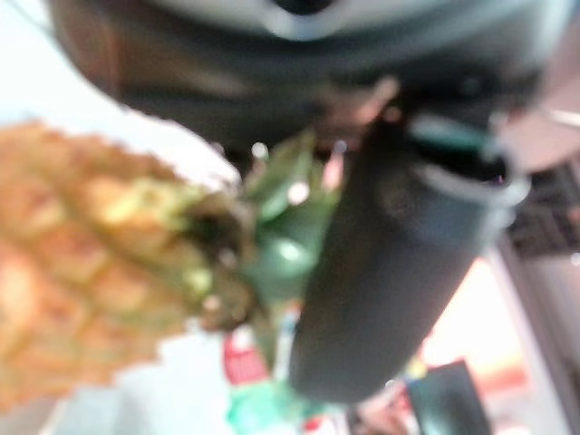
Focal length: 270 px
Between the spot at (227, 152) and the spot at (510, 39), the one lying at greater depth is the spot at (227, 152).
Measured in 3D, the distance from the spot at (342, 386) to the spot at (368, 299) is 3 centimetres.
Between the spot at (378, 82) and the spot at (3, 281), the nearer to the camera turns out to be the spot at (378, 82).
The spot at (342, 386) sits 6 centimetres from the camera.
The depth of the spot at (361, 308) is 5 centimetres.
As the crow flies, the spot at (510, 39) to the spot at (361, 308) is 5 centimetres.
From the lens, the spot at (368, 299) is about 4 centimetres away.
